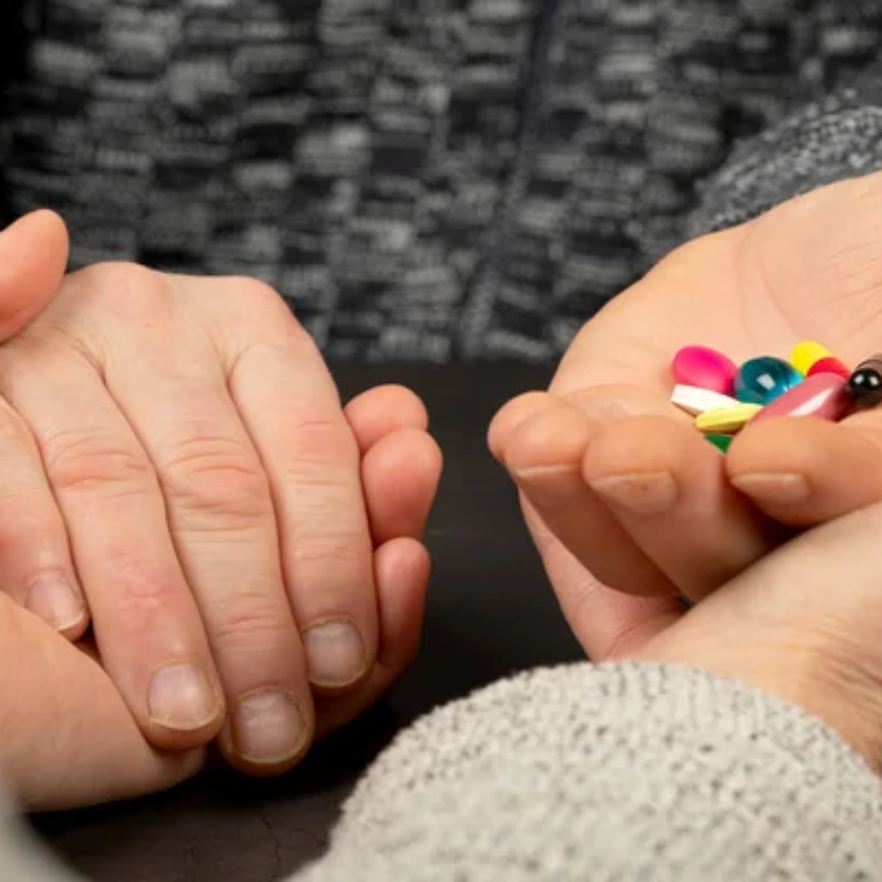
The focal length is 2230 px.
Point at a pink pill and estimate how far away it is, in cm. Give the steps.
Location: (812, 400)
Edges: (753, 417), (850, 395)
Apparent size = sqrt((850 - 753)**2 + (417 - 395)**2) = 99 px
Real size ~ 2.1 cm
Distance from the camera = focal length * real size / apparent size = 2230 * 2.1 / 99 = 47.3 cm
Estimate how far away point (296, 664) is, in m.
0.469
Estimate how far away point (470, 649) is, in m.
0.502
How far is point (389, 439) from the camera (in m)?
0.502
